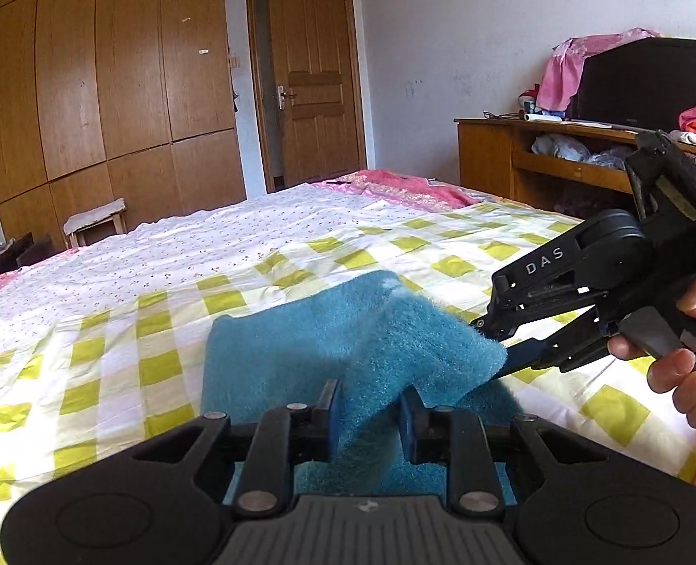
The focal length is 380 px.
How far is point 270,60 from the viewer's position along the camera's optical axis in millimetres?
2335

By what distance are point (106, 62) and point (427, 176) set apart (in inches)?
89.65

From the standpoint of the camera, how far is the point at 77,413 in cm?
31.2

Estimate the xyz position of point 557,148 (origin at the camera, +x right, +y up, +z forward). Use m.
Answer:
(0.776, 0.514, 1.196)

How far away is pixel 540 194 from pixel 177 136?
1951 mm

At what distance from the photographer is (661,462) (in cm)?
19.2

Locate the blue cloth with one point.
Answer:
[314,350]

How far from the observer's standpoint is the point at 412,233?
2.305 ft

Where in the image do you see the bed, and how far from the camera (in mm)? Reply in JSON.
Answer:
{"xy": [112, 335], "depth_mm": 464}

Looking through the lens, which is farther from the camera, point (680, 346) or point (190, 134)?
point (190, 134)

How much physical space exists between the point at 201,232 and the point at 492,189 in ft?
3.978

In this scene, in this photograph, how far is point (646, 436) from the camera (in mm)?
217

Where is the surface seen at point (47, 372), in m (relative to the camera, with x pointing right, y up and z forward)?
(-0.412, -0.113, 0.381)

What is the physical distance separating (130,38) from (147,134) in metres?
0.626

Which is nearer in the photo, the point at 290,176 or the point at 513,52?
the point at 513,52

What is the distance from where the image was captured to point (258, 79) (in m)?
2.469

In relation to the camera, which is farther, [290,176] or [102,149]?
[290,176]

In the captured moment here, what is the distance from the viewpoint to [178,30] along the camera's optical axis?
65.93 inches

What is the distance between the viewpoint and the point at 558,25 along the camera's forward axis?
1318mm
